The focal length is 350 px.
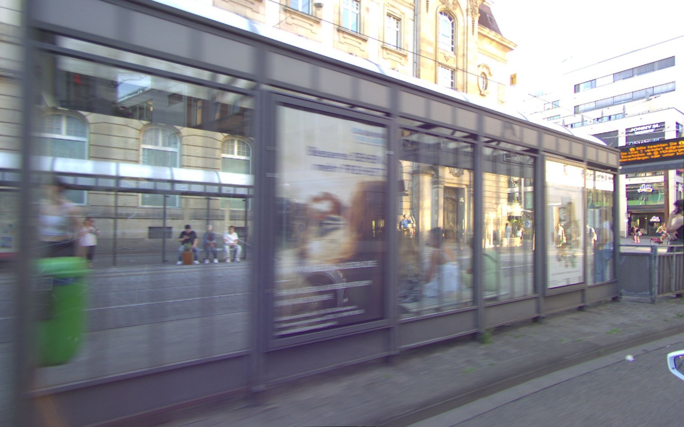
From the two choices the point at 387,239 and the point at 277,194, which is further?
the point at 387,239

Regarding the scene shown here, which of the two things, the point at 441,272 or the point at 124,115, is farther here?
the point at 441,272

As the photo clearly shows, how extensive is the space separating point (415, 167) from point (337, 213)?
97 centimetres

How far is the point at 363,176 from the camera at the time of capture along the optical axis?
319 centimetres

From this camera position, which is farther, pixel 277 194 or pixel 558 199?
pixel 558 199

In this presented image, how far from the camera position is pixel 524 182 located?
4.66 meters

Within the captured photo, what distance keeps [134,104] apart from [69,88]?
520mm

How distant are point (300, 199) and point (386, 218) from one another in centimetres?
85

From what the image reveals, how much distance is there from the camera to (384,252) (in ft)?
10.4

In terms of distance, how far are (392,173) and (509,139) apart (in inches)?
78.3

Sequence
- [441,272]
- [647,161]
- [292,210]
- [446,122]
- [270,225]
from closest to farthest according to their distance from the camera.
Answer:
[270,225]
[292,210]
[446,122]
[441,272]
[647,161]

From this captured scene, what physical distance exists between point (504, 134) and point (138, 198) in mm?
15392

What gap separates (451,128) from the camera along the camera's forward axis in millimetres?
3759

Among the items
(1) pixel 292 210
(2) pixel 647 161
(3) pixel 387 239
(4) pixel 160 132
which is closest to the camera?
(4) pixel 160 132

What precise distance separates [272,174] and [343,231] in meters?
0.81

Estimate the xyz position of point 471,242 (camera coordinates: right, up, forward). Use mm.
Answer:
(1413, -281, 3901)

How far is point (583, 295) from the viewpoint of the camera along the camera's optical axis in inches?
215

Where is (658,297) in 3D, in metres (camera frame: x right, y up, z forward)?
(5.53, -1.38, 6.18)

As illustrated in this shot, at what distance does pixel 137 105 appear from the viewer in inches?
139

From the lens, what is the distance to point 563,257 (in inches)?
202

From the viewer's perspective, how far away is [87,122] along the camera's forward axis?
6.26 ft

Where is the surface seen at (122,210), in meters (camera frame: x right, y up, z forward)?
(-9.04, 0.21, 14.29)

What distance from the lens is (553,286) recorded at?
16.1ft
